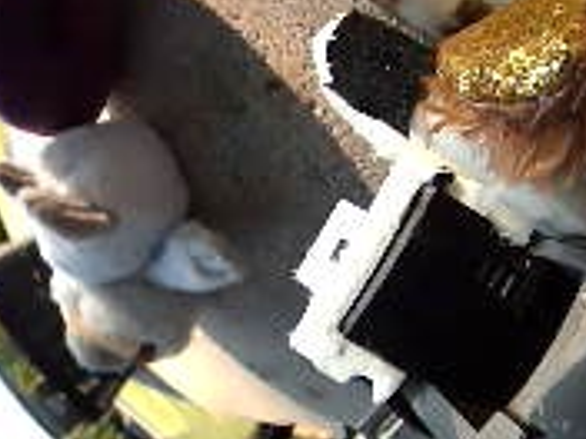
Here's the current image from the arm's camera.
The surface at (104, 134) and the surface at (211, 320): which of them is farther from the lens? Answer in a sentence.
Looking at the surface at (104, 134) and the surface at (211, 320), the one further back is the surface at (211, 320).
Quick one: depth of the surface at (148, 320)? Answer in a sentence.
The depth of the surface at (148, 320) is 4.0 in.
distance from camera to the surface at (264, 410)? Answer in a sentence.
Relative to the camera, the surface at (264, 410) sits at a depth of 9.8 in.
